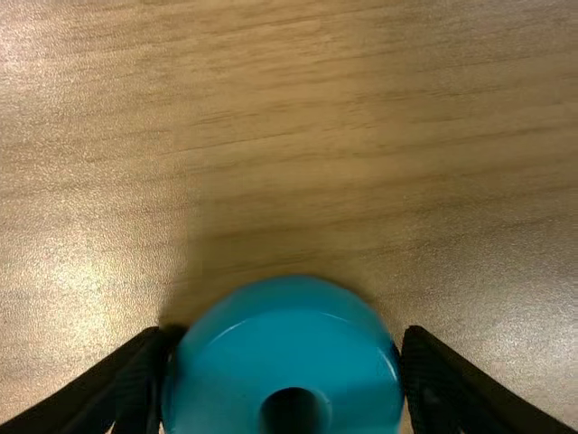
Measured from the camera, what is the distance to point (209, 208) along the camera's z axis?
93mm

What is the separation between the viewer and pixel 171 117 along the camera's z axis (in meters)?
0.088

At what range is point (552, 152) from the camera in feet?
0.326

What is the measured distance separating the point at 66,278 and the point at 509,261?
0.126 meters

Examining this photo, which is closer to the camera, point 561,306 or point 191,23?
point 191,23

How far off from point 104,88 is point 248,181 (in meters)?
0.042

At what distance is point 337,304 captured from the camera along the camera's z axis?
8.4 centimetres

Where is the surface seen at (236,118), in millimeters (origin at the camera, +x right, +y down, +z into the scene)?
(-12, -26, 90)

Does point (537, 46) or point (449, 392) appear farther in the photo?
point (537, 46)

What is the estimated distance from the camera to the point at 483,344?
10.8cm

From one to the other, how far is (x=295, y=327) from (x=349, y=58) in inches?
2.69

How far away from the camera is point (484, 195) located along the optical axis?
10.0cm

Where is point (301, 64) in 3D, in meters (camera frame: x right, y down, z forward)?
(0.005, -0.039, 0.089)

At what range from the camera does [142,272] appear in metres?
0.094

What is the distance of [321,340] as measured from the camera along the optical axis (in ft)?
0.265

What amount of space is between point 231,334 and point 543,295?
9.7 cm

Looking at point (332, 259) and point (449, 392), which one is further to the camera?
point (332, 259)

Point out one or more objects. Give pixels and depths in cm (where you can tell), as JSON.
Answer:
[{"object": "light blue ring", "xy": [227, 379]}, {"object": "worktop", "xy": [290, 136], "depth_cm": 9.2}]
